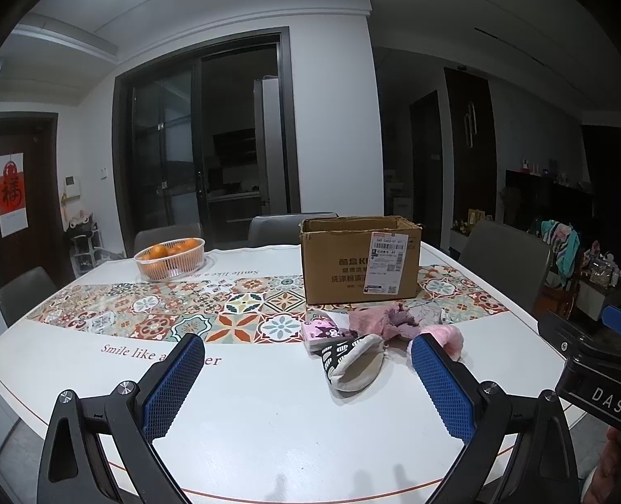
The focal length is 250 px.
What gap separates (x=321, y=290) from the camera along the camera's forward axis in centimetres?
48.9

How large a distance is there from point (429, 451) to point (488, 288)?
456 millimetres

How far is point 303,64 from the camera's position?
140.5 centimetres

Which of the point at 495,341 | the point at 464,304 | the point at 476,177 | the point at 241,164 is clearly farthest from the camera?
the point at 241,164

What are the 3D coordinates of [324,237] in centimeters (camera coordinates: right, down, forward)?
(2.5, -2.6, 45.6)

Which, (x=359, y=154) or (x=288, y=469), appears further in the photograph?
(x=359, y=154)

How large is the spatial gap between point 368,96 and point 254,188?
8.574 ft

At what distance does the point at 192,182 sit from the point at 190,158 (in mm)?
200

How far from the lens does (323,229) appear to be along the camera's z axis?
0.598m

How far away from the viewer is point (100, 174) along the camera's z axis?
155.0cm

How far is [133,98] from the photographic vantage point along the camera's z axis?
4.817 feet

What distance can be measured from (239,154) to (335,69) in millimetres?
2507

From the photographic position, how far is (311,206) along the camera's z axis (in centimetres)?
171.9

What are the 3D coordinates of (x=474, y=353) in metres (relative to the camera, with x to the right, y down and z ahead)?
(0.258, 0.155, 0.308)

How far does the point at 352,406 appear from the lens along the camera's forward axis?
25.7 cm

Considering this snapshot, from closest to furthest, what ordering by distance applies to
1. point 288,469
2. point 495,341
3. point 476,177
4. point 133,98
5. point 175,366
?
point 175,366, point 288,469, point 495,341, point 133,98, point 476,177

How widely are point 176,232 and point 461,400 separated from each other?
44.30 inches

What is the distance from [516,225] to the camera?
2.243m

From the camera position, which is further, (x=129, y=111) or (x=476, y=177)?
(x=476, y=177)

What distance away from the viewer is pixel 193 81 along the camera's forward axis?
1.486 meters

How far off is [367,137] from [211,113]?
2.914m

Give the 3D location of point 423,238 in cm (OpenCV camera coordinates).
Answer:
(165.2, -21.3, 342.7)

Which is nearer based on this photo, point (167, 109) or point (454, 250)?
point (167, 109)
